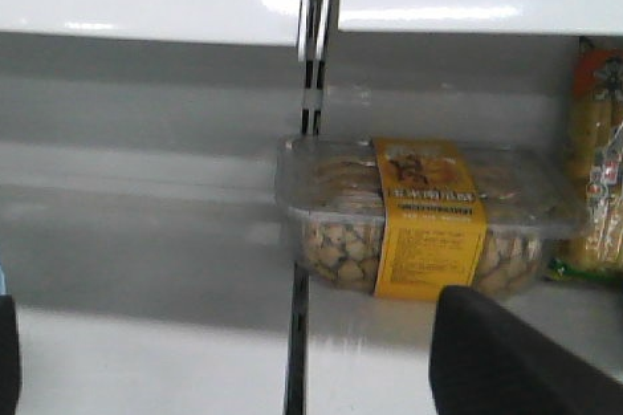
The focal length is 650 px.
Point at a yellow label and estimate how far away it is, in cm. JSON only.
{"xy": [434, 235], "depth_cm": 49.7}
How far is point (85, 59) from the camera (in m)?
0.660
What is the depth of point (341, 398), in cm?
45.3
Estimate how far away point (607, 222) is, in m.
0.551
